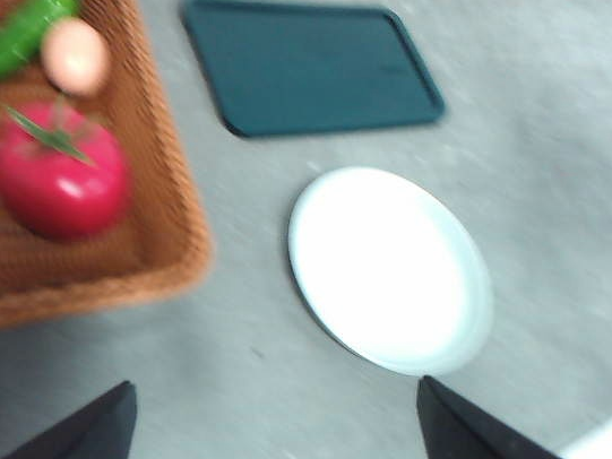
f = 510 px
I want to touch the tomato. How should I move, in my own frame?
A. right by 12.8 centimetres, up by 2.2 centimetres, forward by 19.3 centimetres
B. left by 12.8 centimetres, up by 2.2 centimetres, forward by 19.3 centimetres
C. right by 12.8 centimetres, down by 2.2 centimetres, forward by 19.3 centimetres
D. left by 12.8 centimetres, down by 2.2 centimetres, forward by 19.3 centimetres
B
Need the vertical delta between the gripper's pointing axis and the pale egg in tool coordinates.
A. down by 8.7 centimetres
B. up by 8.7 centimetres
B
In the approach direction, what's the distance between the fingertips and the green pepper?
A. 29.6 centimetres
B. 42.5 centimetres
A
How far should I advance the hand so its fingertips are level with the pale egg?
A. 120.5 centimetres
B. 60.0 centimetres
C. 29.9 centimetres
C
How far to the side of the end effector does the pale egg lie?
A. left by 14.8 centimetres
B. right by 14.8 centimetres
A
